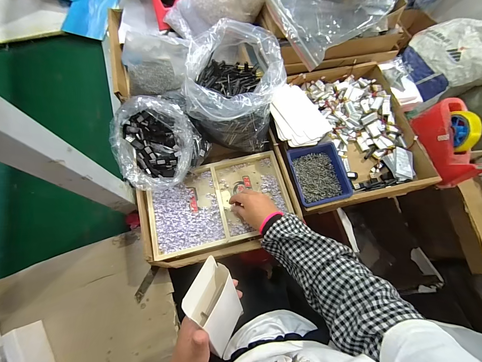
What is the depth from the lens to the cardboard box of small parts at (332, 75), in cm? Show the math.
Opposite edges: (305, 208), (425, 187)
Real size parallel to the image plane ~ 31.7 cm
Size in the image = sqrt((425 - 305)**2 + (208 - 187)**2) = 122 px
Focal length ~ 220 px
Distance = focal length * real size / size in the image = 220 * 31.7 / 122 = 57.2 cm
